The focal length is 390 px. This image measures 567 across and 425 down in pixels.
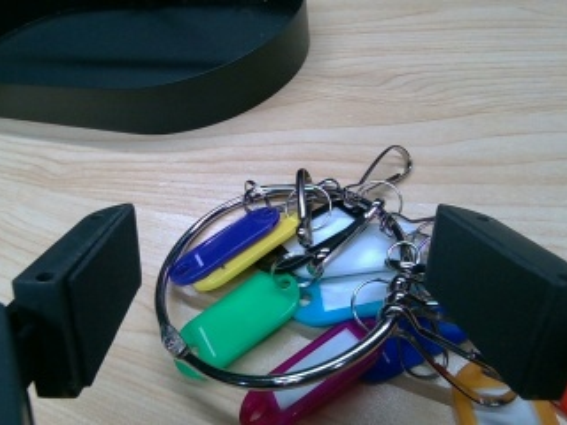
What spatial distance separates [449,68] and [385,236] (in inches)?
4.75

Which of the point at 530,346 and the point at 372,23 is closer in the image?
the point at 530,346

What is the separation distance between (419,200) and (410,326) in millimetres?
61

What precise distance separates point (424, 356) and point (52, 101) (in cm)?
22.2

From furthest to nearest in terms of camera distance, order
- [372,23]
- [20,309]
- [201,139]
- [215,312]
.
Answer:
[372,23] > [201,139] > [215,312] > [20,309]

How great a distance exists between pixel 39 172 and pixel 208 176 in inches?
3.91

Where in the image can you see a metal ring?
[250, 379]

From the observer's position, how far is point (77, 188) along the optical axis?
0.613ft

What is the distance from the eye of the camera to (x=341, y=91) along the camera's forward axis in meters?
0.207

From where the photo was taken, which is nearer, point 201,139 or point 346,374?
point 346,374

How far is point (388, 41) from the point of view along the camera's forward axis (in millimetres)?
230

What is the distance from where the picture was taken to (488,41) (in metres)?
0.216

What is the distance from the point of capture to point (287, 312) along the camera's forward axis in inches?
4.91

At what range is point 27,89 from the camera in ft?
0.677

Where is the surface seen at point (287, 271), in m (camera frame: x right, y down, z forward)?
(0.001, 0.020, 0.134)

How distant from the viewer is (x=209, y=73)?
0.181 metres

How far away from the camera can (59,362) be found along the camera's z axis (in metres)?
0.063

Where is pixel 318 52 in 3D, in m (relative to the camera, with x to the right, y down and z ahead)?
(0.020, -0.097, 0.234)
